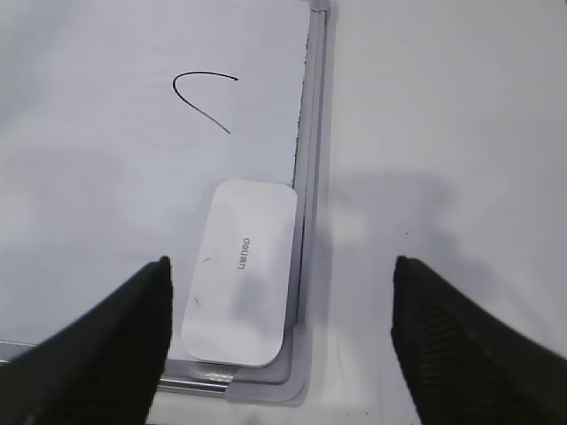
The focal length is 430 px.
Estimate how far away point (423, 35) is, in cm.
47.5
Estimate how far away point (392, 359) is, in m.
0.290
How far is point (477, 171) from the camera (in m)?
0.375
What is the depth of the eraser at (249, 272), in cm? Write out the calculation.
True size ≈ 6.0 cm
Endpoints: (195, 267), (288, 277)
Apparent size = √((288 − 195)² + (277 − 267)²) = 94 px
Depth = focal length × true size / apparent size = 430 × 6.0 / 94 = 27.4 cm
